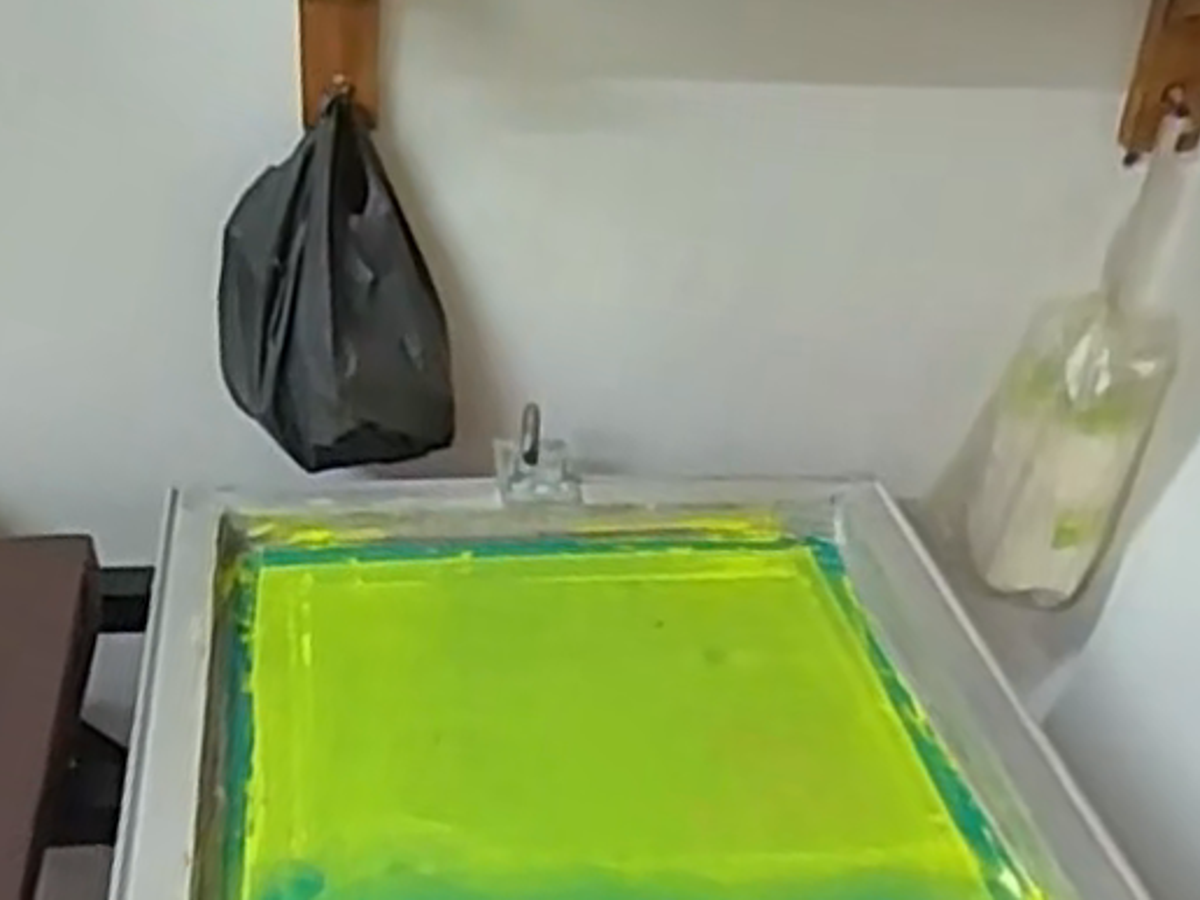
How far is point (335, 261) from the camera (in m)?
0.917
